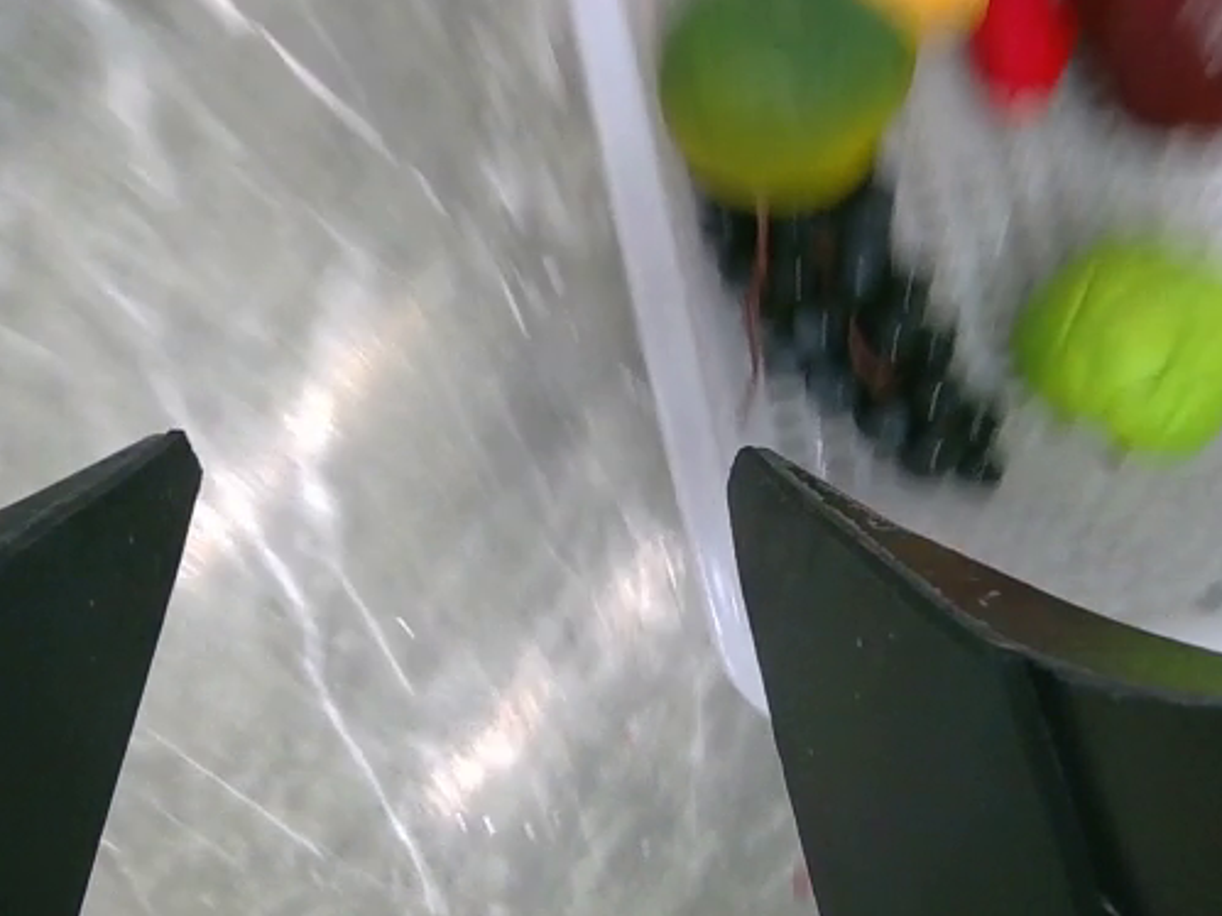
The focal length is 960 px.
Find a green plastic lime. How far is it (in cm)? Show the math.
Location: (1139, 344)
Edge pixels: (1097, 423), (1184, 258)
Size in the image = √((1184 - 1097)² + (423 - 258)²) = 187 px
True size ≈ 5.7 cm
Depth = focal length × true size / size in the image = 960 × 5.7 / 187 = 29.3 cm
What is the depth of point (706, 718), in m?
0.36
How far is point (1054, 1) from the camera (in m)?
0.30
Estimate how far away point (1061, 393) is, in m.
0.30
